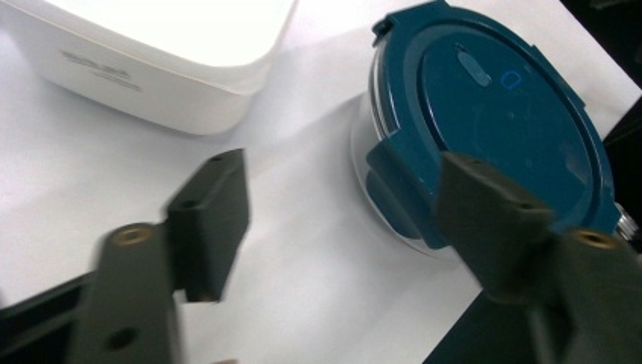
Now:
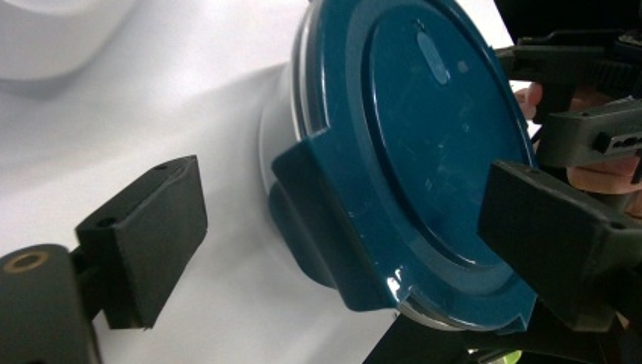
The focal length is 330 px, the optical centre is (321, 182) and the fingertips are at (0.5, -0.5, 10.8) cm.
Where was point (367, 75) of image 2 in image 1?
[421, 91]
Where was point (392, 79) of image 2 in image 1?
[441, 91]
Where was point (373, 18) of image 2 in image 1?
[420, 52]
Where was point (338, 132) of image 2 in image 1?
[406, 131]
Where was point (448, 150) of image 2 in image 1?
[496, 135]
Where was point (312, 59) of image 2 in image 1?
[382, 88]
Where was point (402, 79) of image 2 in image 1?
[449, 89]
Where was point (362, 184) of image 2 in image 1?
[427, 161]
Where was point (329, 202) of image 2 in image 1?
[408, 175]
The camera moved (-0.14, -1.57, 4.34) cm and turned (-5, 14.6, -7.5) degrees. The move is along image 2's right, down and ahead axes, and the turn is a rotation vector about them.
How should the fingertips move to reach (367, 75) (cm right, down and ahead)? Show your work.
Match in image 1: (421, 91)
Lens distortion: small, but the parallax is too slight for a reliable depth
Depth ≈ 9.5 cm
Right of the camera = (x - centre x) * depth / focal length = (367 - 321) * 9.5 / 330 = 1.3 cm
Down from the camera = (y - centre y) * depth / focal length = (75 - 182) * 9.5 / 330 = -3.1 cm
Offset = (right, down, depth) - fingertips = (1.3, -3.1, 9.5) - (0.5, -0.5, 10.8) = (0.8, -2.6, -1.3) cm
Is that point where the fingertips would close? no
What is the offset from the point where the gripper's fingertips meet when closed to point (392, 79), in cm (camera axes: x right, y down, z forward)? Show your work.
Match in image 1: (441, 91)
Lens distortion: small
Corrected for the turn = (441, 91) rotated by (5, -14.6, 7.5) degrees = (366, 76)
Shift in x = 366 - 392 = -26 px
Pixels from centre = 366 - 321 = 45 px
Depth = (focal length * move right - pixels from centre * move ahead) / shift = (330 * (-0.14) - 45 * 4.34) / (-26) = (-46.2 - 195.3) / (-26) = -241.5 / (-26) = 9.3 cm
Right of the camera = (x - centre x) * depth / focal length = (392 - 321) * 9.3 / 330 = 2.0 cm
Down from the camera = (y - centre y) * depth / focal length = (79 - 182) * 9.3 / 330 = -2.9 cm
Offset = (right, down, depth) - fingertips = (2.0, -2.9, 9.3) - (0.5, -0.5, 10.8) = (1.5, -2.4, -1.5) cm
Is that point where the fingertips would close? no
